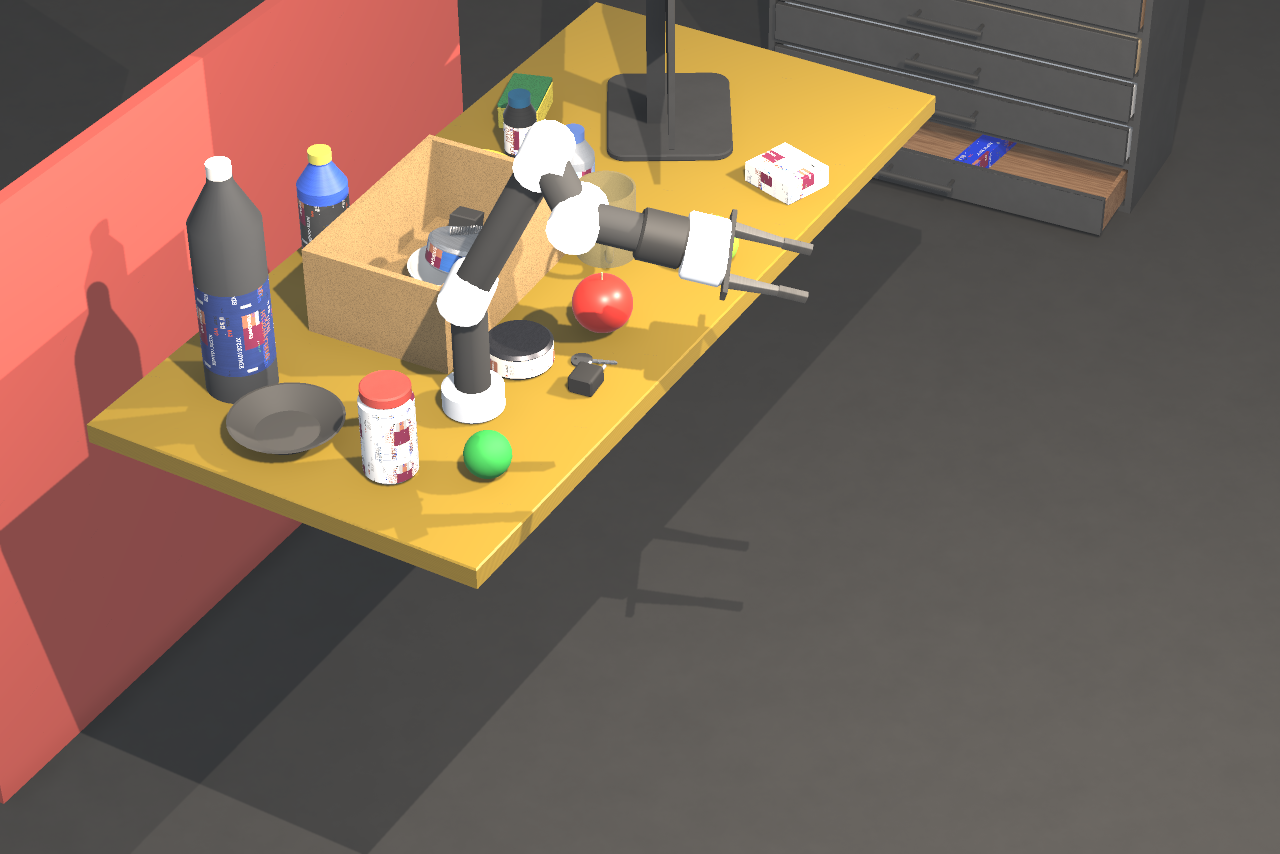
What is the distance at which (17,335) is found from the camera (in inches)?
146.11

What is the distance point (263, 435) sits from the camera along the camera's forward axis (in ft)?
11.258

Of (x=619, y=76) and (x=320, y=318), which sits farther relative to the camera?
(x=619, y=76)

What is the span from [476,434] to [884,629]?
111.5 centimetres

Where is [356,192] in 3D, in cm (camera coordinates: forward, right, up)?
(433.2, -42.1, 34.8)

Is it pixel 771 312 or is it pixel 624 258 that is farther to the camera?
pixel 771 312

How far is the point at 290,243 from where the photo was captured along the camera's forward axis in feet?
13.827

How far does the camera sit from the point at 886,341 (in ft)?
15.930

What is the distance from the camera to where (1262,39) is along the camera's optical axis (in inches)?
222.33

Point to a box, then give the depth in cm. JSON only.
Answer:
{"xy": [786, 173], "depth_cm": 383.3}

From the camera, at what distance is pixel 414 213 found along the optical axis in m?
3.749

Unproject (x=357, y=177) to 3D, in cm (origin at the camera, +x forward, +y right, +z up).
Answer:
(432.2, -41.8, 37.0)

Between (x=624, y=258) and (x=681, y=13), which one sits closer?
(x=624, y=258)

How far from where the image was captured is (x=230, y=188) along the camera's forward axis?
3343 mm

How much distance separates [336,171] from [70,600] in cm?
76.2

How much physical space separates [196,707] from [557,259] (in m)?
0.917

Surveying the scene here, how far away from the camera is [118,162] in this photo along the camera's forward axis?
149.18 inches

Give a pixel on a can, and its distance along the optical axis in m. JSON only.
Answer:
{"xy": [520, 349], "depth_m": 3.512}

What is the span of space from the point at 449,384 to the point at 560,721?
823 millimetres
